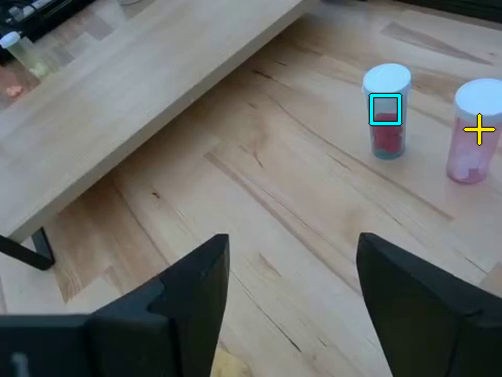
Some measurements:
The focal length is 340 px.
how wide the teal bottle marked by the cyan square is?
2.2 cm
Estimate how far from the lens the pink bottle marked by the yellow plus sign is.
17.4 cm
